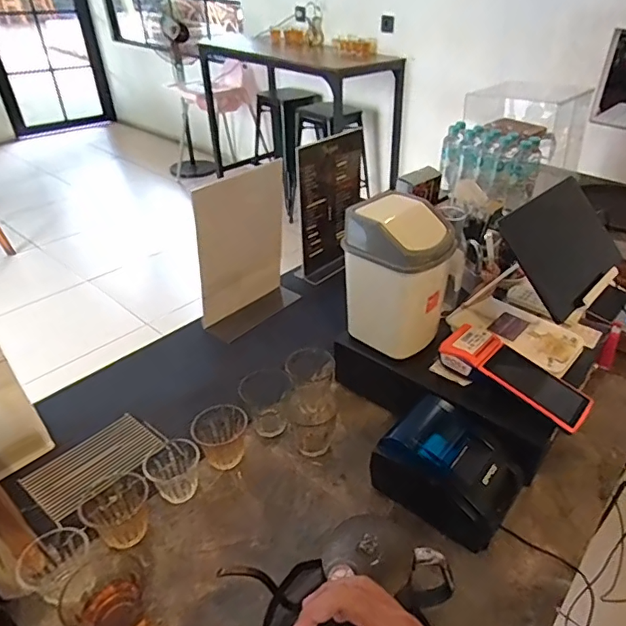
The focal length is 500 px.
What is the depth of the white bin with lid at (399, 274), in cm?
76.5
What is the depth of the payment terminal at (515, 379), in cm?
73.1
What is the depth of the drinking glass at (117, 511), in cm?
62.4
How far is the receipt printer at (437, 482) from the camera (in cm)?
68.2
